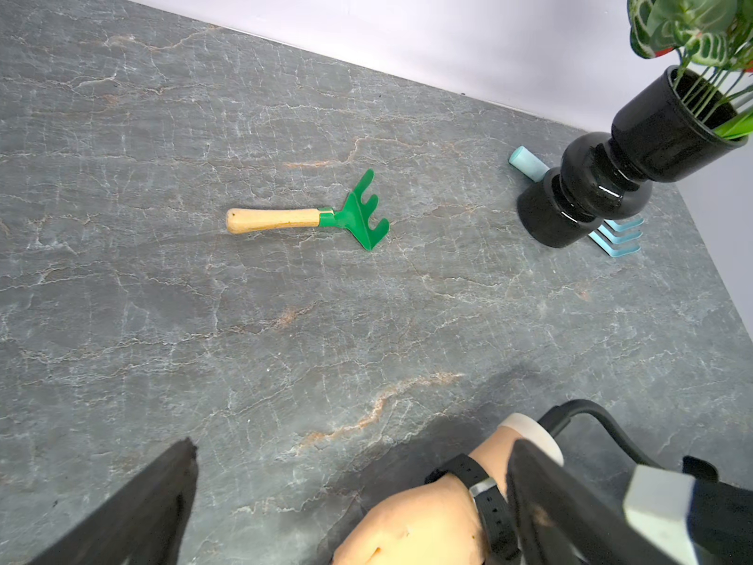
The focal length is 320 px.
> Quick check: fingertips to the small black rubber-strapped wristwatch, along the approach axis, how far?
87 millimetres.
> How far to go forward till I'm level with the black vase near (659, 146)?
255 millimetres.
> Does the black vase lie left or right of the jaws?
Right.
> To get the small black rubber-strapped wristwatch straight ahead of the gripper, up or down in its camera view?
Down.
> Using the camera on my hand, how far up or down is the black vase from where I point?
Up: 57 millimetres.
> Lateral shift needed to align the end effector with the small black rubber-strapped wristwatch?
Right: 85 millimetres.
